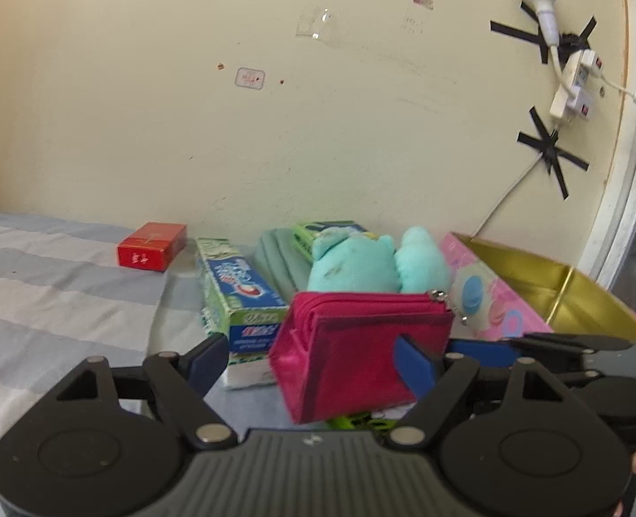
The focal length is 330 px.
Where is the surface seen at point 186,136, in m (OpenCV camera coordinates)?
(-0.163, -0.153, 0.367)

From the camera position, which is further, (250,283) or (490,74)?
(490,74)

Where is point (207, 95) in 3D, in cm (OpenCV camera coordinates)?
(-13.3, -20.0, 35.0)

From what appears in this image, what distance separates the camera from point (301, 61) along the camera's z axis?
0.352 metres

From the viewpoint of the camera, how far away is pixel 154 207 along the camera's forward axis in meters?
0.396

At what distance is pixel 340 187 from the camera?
1.421ft

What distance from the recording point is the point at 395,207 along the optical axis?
459 mm

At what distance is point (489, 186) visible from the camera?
0.470m

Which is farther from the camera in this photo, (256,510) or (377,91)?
(377,91)

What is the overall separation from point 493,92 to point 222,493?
54.3 cm

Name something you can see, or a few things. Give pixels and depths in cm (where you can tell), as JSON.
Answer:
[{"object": "magenta zip purse", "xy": [354, 353], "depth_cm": 15.4}, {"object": "power strip", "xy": [574, 84]}, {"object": "toothpaste box", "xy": [239, 300], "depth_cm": 19.9}, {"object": "teal plush toy", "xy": [363, 265], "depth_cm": 21.0}, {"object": "red box", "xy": [151, 245], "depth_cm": 30.9}]

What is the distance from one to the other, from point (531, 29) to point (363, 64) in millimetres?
327

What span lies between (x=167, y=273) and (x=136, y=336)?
0.346ft

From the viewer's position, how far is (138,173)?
37.3 cm

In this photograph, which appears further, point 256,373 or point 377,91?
point 377,91

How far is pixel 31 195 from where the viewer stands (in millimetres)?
341

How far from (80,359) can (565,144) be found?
746 mm

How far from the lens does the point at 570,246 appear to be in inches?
22.28
